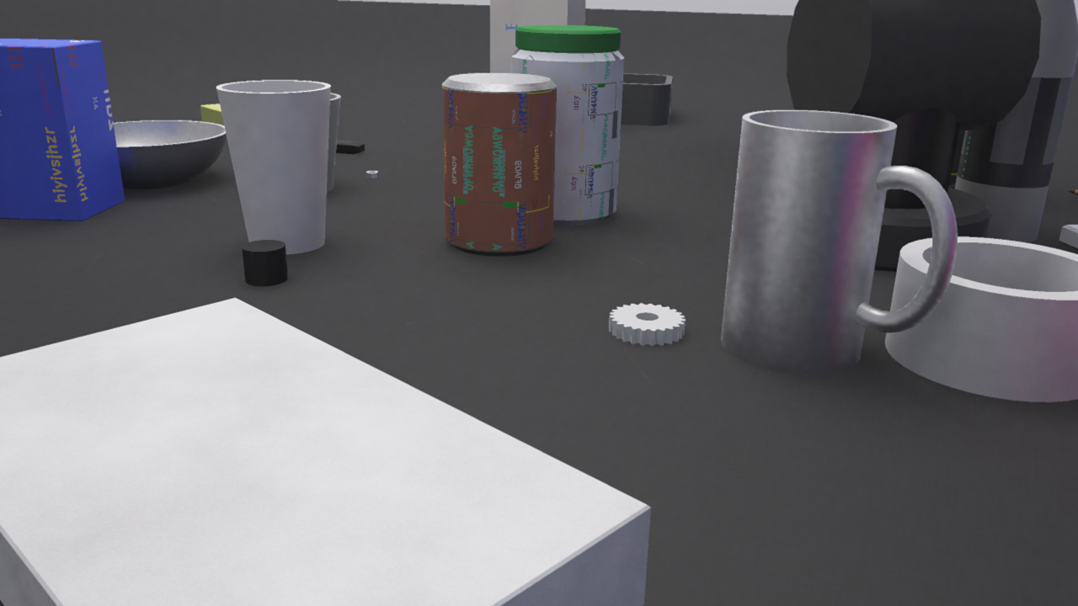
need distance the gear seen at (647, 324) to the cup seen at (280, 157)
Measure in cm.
Around 25.6 cm, point to point.

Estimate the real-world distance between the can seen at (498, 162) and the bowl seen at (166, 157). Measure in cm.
Looks like 31.3 cm.

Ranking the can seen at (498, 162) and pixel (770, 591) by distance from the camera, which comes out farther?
The can seen at (498, 162), by depth.

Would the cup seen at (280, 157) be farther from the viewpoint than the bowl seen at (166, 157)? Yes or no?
No

